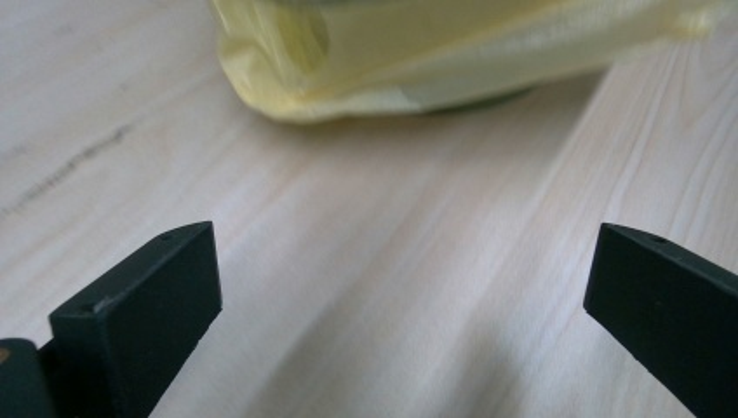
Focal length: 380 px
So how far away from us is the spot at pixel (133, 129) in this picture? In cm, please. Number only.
16.2
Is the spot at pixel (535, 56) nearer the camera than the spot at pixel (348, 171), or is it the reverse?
spot at pixel (535, 56)
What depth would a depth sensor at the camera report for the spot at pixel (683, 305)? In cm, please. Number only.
6.6
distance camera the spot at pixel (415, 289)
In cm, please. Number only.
13.1
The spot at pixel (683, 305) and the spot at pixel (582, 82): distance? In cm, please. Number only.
15.0
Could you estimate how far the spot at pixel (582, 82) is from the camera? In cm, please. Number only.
18.3
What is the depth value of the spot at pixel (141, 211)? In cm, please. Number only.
14.3
